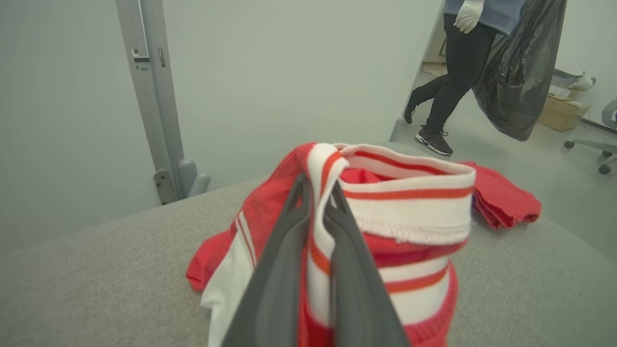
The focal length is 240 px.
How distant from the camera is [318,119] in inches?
32.22

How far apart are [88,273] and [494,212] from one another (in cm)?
48.5

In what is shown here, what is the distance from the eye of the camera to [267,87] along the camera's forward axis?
63.7 centimetres

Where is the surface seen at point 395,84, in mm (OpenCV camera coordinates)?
(371, -347, 994)

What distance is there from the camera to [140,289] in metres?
0.20

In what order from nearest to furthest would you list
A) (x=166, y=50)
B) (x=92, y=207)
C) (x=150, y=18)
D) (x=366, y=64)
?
(x=150, y=18)
(x=166, y=50)
(x=92, y=207)
(x=366, y=64)

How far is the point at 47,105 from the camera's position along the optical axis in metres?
0.38

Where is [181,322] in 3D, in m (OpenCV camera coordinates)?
(-0.103, 0.127, 0.186)

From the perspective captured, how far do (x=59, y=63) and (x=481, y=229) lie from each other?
71.7 centimetres

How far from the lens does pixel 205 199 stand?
0.33 meters

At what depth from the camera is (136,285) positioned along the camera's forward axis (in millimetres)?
206

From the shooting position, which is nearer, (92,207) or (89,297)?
(89,297)

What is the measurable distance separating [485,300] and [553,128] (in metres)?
3.71

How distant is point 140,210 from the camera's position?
0.57 metres

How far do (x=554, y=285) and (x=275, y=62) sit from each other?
0.67 m

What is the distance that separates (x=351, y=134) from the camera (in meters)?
0.98

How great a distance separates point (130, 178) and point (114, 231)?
32.3 cm

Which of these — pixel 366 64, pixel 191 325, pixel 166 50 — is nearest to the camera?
pixel 191 325

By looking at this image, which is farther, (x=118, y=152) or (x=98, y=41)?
(x=118, y=152)

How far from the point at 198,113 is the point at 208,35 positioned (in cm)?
17.1

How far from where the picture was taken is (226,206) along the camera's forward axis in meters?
0.32

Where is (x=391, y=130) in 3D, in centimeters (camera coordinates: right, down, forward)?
(41.3, -17.4, 116.8)

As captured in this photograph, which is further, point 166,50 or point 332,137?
point 332,137
